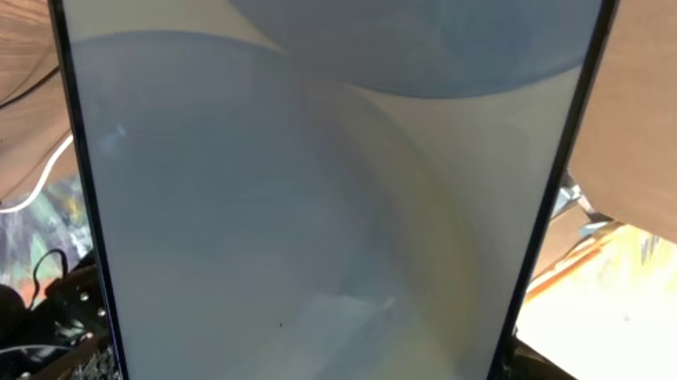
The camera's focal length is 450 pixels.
Is the spot at pixel (290, 227) in excess of 0.1 m from the lens? Answer in JSON. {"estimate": false}
The spot at pixel (594, 185) or the spot at pixel (361, 83), farther from camera? Answer in JSON. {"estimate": "spot at pixel (594, 185)"}
Depth estimate for the spot at pixel (241, 11), please. I need it in metres. A rough figure will do. Answer in JSON. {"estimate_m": 0.06}
Is the camera more than 2 m away from the spot at pixel (647, 295)? Answer in JSON. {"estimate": false}
what is distance between the spot at pixel (290, 227) and the spot at pixel (200, 372)
I need it in metres. A rough figure will do. Answer in JSON. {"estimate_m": 0.04}
